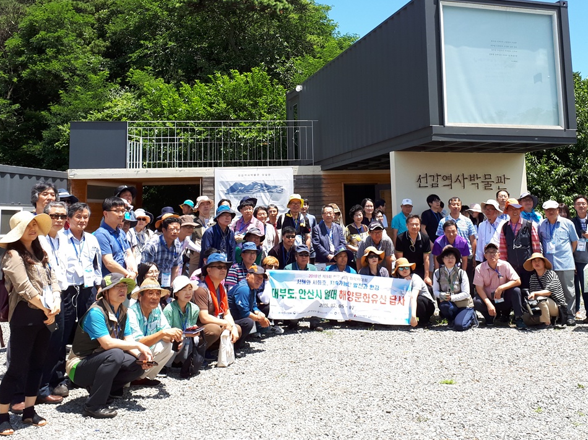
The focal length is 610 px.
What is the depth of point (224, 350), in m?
5.89
